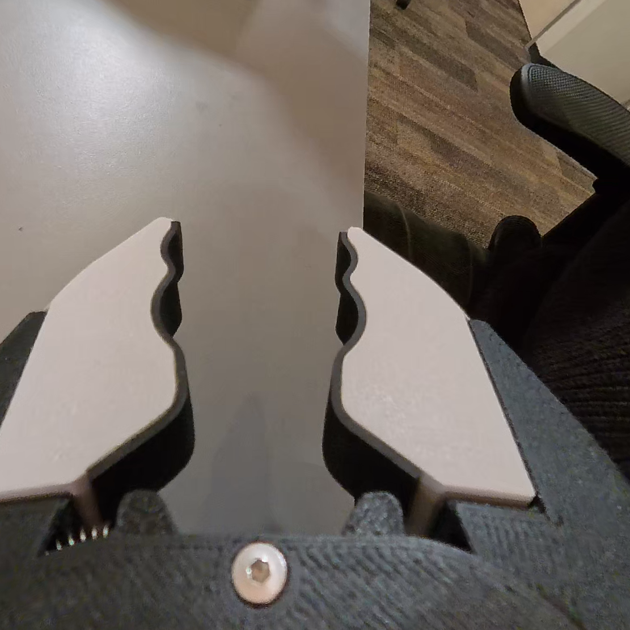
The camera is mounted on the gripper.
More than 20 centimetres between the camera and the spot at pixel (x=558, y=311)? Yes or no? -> Yes.
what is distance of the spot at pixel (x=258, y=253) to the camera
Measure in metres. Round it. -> 0.20 metres.
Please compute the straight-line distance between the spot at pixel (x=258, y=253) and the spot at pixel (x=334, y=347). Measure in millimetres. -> 54 millimetres.
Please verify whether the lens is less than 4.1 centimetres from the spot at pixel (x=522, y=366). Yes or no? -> No.
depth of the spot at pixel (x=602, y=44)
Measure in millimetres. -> 2555 millimetres.
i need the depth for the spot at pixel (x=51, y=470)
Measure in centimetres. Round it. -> 6 centimetres.
